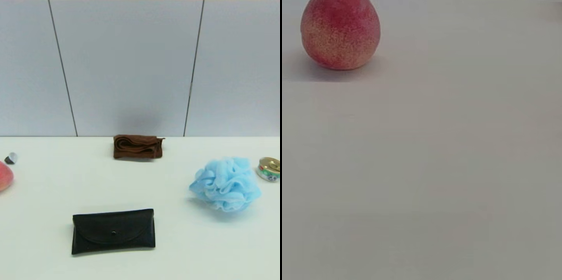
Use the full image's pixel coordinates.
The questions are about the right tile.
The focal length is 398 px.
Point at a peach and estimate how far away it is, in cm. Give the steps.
Pixel: (341, 23)
Opposite edges: (305, 50), (373, 5)
Span in pixels = √((373 − 305)² + (50 − 5)²) = 82 px
True span ≈ 7.4 cm
Distance from the camera = focal length × true span ÷ span in pixels = 398 × 7.4 ÷ 82 = 35.9 cm
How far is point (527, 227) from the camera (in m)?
0.238
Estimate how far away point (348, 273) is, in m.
0.213
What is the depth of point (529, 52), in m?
0.425
